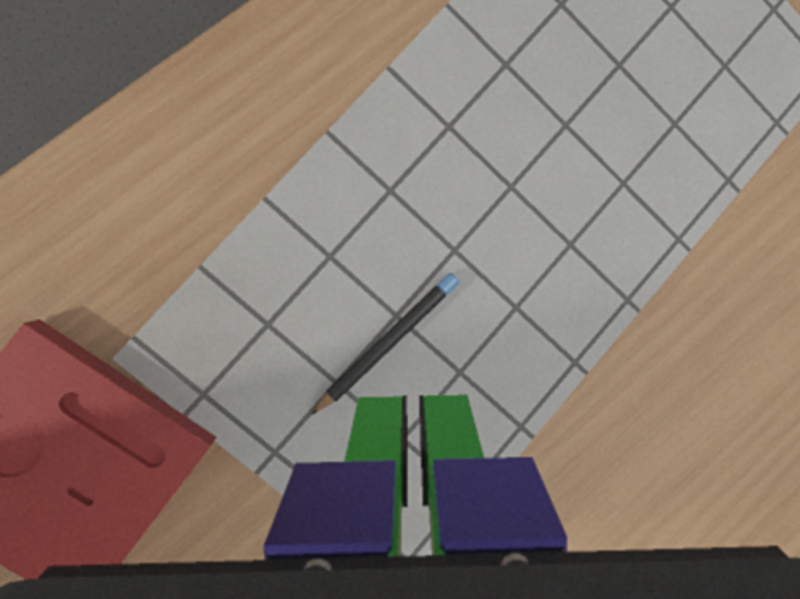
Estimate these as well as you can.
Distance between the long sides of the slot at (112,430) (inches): 0.5 in
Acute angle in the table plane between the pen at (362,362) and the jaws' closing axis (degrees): 42°
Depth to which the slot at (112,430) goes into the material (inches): 0.2 in
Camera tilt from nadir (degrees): 9°
